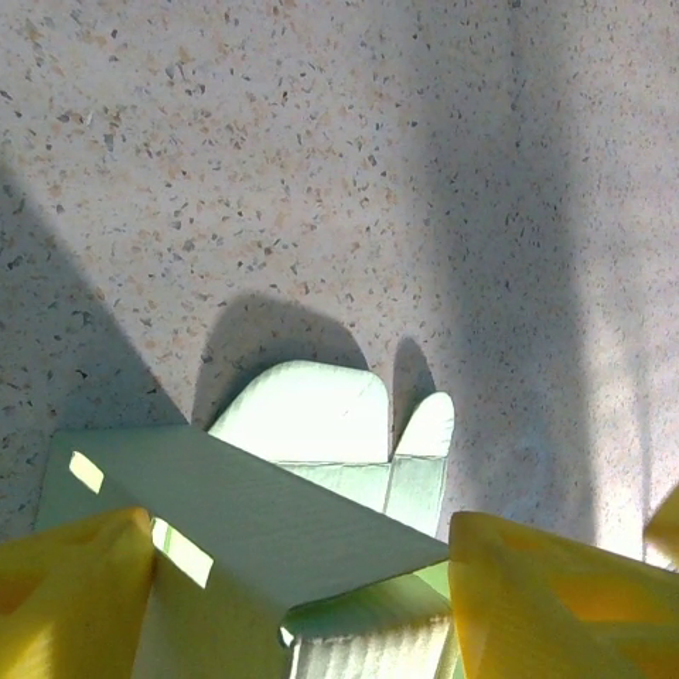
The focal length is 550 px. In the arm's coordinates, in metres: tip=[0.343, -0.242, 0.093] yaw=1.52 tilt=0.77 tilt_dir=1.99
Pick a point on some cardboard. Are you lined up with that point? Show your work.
Cardboard: pixel (306, 583)
Spot straight below the gripper: (296, 541)
Gap right in the image ≈ -0.007 m
Gap up in the image ≈ 0.001 m
Image right, in the arm's axes = (cos(yaw), sin(yaw)) = (cos(1.52), sin(1.52)) = (0.051, 0.999)
Image up, in the arm's axes = (-sin(yaw), cos(yaw)) = (-0.999, 0.051)
Move = gap right × image right + gap up × image up = -0.007 × (0.051, 0.999) + 0.001 × (-0.999, 0.051) = (-0.001, -0.007) m
Goal = tip + move = (0.343, -0.242) + (-0.001, -0.007) = (0.342, -0.249) m
Length of the move = √((-0.001)² + (-0.007)²) = 0.007 m
Lined up (within 0.02 m)? 0.007 < 0.02, so yes
